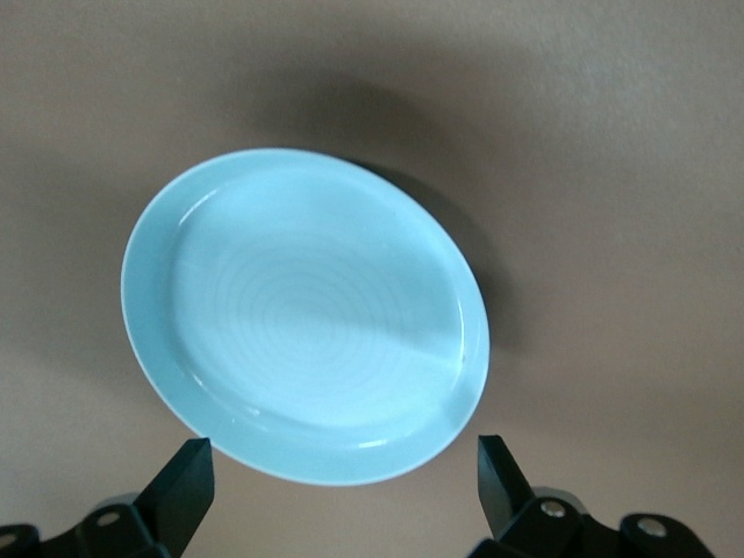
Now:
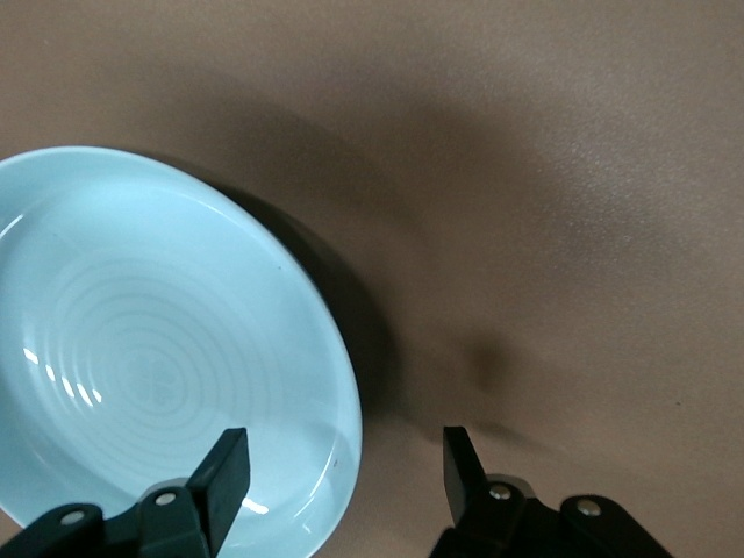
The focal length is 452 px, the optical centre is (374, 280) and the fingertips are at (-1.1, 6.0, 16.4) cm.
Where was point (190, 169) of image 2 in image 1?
[311, 149]
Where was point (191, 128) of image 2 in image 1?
[302, 117]
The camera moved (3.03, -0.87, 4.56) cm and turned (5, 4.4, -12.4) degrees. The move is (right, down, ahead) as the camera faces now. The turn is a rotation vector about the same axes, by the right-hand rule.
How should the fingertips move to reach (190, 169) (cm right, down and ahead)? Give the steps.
In image 1: (311, 149)
Lens distortion: small
Corrected for the turn = (311, 149) rotated by (-5, -4.4, 12.4) degrees = (302, 175)
Disparity in x = 302 - 190 = 112 px
Pixels from centre = 302 - 374 = -72 px
Depth = (focal length * move right - pixels from centre * move ahead) / disparity = (452 * 3.03 - (-72) * 4.56) / 112 = (1369.56 - (-328.32)) / 112 = 1697.88 / 112 = 15.2 cm
Right of the camera = (x - centre x) * depth / focal length = (190 - 374) * 15.2 / 452 = -6.2 cm
Down from the camera = (y - centre y) * depth / focal length = (169 - 280) * 15.2 / 452 = -3.7 cm
From the fingertips = (right, down, depth) - fingertips = (-6.2, -3.7, 15.2) - (-1.1, 6.0, 16.4) = (-5.1, -9.7, -1.2) cm
Would closing now pinch that exact spot? no
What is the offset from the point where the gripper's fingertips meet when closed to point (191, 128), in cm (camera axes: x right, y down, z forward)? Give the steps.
In image 1: (302, 117)
Lens distortion: small
Corrected for the turn = (302, 117) rotated by (-5, -4.4, 12.4) degrees = (301, 143)
Disparity in x = 301 - 191 = 110 px
Pixels from centre = 301 - 374 = -73 px
Depth = (focal length * move right - pixels from centre * move ahead) / disparity = (452 * 3.03 - (-73) * 4.56) / 110 = (1369.56 - (-332.88)) / 110 = 1702.44 / 110 = 15.5 cm
Right of the camera ~ -6.4 cm
Down from the camera ~ -5.3 cm
From the fingertips = (right, down, depth) - fingertips = (-6.4, -5.3, 15.5) - (-1.1, 6.0, 16.4) = (-5.3, -11.3, -0.9) cm
Would closing now pinch that exact spot? no
